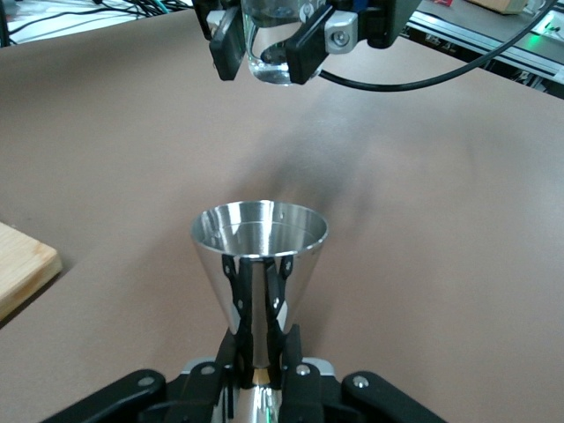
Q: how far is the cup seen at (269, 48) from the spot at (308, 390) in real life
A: About 0.164 meters, straight-line.
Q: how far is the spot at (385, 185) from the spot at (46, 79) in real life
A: About 0.406 meters, straight-line.
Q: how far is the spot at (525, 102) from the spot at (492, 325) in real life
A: About 0.756 meters, straight-line.
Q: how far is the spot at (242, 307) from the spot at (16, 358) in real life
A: About 0.160 meters, straight-line.
